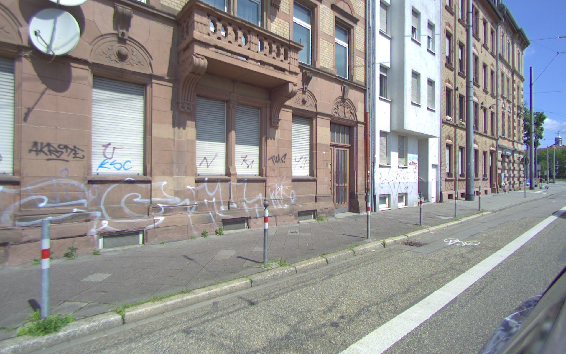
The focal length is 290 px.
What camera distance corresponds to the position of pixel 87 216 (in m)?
5.47

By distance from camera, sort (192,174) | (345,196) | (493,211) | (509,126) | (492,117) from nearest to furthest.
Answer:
(192,174)
(345,196)
(493,211)
(492,117)
(509,126)

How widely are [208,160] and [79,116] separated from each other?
2.86m

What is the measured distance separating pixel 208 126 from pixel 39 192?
367 cm

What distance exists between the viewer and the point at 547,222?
9.64 metres

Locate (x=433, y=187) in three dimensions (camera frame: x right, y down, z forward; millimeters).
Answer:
(8363, 739, 15907)

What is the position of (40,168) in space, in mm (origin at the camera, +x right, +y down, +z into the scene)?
(-4143, -80, 5071)

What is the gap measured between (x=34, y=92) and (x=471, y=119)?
66.8ft

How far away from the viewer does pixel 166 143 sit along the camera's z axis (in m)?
6.52

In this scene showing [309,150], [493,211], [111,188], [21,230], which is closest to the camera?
[21,230]

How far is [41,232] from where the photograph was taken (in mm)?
4979

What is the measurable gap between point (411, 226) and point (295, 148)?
4.19 metres

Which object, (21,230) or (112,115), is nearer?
(21,230)

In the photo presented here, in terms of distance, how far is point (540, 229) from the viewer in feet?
27.7

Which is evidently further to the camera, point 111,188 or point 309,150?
point 309,150

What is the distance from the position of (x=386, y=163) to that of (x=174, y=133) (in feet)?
30.1

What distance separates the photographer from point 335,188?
12.6 metres

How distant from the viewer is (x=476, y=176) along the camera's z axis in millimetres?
17759

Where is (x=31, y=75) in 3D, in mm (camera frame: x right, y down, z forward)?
(-4253, -1618, 5014)

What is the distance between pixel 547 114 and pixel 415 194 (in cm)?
3524

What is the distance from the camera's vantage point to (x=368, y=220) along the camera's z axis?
953 cm

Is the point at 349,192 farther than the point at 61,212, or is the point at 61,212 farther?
the point at 349,192

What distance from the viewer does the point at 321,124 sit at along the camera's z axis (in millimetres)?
9953
